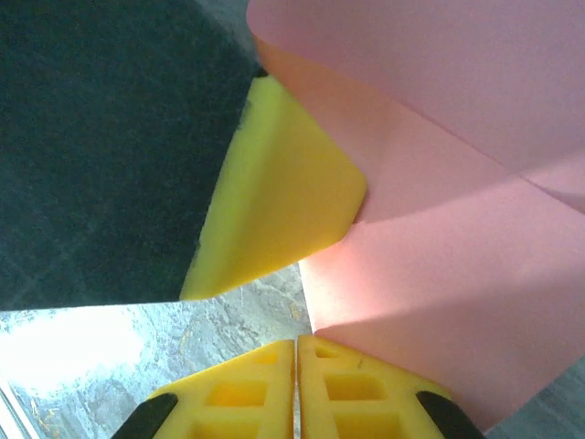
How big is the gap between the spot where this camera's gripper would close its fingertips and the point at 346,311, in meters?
0.021

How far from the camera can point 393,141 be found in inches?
2.96

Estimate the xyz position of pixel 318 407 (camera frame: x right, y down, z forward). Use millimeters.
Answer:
(4, 31, 59)

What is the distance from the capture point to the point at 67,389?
0.577 feet

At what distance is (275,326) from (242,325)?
0.48 inches

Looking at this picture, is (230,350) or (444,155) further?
(230,350)

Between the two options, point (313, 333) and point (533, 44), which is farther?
point (313, 333)

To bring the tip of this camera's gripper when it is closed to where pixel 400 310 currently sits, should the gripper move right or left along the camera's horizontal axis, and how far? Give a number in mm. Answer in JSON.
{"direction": "right", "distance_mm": 21}

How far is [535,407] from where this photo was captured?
67mm

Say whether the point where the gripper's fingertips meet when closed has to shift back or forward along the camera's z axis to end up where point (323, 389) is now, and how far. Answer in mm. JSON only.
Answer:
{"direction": "back", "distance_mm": 28}

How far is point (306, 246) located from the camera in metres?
0.068

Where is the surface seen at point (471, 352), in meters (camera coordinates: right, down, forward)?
(0.034, 0.025, 0.067)

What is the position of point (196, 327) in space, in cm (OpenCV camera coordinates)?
(-3.2, 3.6, 11.7)

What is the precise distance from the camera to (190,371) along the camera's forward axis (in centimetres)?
12.1

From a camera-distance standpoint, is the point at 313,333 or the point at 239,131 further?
the point at 313,333

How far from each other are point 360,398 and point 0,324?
24.1 cm

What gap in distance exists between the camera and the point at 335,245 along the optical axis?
83mm

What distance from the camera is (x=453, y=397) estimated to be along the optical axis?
0.069 metres

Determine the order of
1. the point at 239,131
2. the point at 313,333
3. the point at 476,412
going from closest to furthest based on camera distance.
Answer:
the point at 239,131 → the point at 476,412 → the point at 313,333

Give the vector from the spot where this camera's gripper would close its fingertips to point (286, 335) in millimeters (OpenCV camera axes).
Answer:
(-3, -4, 4)

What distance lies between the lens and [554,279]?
0.199 feet

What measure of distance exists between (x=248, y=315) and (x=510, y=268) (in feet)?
0.227

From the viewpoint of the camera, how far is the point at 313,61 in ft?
0.276

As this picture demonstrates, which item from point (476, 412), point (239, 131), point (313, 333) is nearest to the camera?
point (239, 131)

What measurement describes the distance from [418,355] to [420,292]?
0.013 meters

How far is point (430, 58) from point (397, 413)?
0.066 metres
